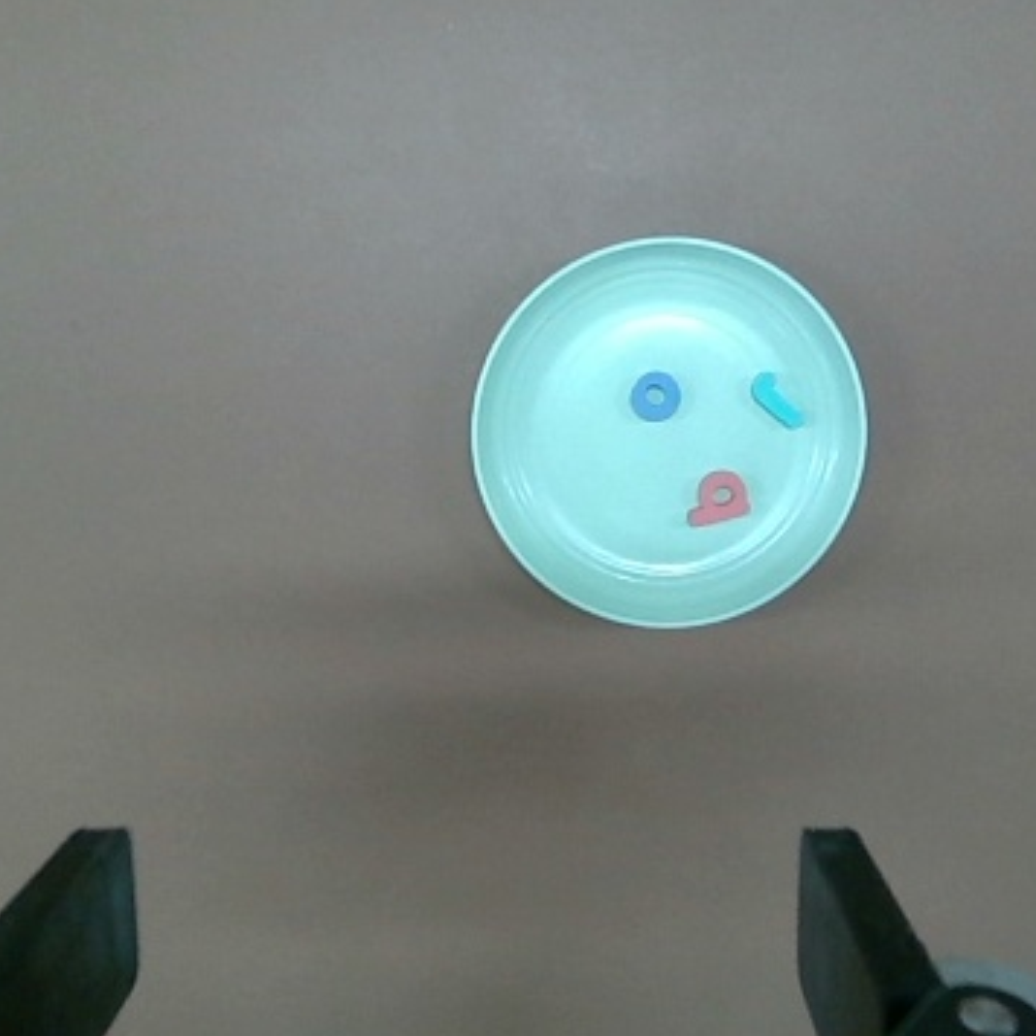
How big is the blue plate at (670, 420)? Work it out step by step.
True size ~ 19.7 cm
Edges: (472, 433), (865, 433)
Size in pixels = 865 - 472 = 393 px
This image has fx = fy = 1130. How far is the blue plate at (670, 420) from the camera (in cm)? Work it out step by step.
Distance from the camera = focal length * true size / size in pixels = 1130 * 19.7 / 393 = 56.6 cm
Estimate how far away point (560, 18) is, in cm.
57.4
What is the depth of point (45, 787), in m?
0.618
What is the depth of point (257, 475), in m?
0.599
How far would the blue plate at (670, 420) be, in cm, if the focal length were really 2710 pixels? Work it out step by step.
Distance from the camera = focal length * true size / size in pixels = 2710 * 19.7 / 393 = 135.8 cm
